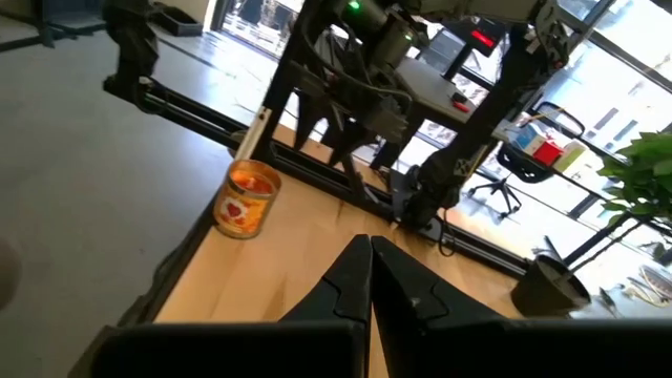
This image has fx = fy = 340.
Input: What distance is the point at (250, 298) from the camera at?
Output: 422 mm.
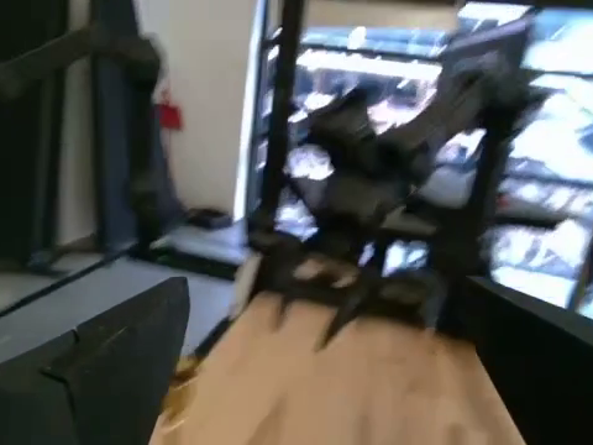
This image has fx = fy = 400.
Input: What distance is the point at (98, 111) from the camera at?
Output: 2410 mm.
